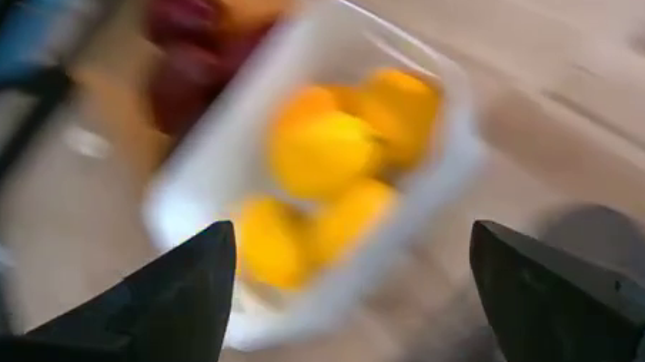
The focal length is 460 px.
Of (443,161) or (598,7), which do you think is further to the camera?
(598,7)

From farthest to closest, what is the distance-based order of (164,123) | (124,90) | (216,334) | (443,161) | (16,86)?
1. (16,86)
2. (124,90)
3. (164,123)
4. (443,161)
5. (216,334)

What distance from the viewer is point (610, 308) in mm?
66

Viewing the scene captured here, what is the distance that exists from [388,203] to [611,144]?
12.8cm

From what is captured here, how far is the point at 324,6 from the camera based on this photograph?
0.298 m

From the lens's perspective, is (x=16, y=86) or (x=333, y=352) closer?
(x=333, y=352)

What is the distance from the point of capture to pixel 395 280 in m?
0.300

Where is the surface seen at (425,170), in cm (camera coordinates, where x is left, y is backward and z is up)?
(-5.5, -24.7, 0.6)

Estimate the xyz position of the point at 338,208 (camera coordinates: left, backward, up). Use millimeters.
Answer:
(-10, -276, -16)

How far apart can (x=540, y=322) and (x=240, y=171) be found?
290 millimetres

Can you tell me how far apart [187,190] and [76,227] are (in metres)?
0.255

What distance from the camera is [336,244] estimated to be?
0.275 metres

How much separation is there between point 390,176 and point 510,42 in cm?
12.6

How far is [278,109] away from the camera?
327 millimetres

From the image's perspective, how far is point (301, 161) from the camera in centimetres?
26.3

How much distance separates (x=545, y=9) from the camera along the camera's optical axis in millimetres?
302

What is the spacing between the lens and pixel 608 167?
256mm

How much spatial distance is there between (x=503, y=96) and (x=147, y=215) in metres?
0.337

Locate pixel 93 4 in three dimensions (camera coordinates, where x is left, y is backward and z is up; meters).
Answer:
(0.336, -0.666, 0.258)

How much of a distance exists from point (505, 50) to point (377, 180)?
12.8cm

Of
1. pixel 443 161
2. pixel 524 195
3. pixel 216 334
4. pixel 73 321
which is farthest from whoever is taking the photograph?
pixel 524 195

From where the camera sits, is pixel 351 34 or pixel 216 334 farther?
pixel 351 34

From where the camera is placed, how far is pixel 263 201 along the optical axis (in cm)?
31.9
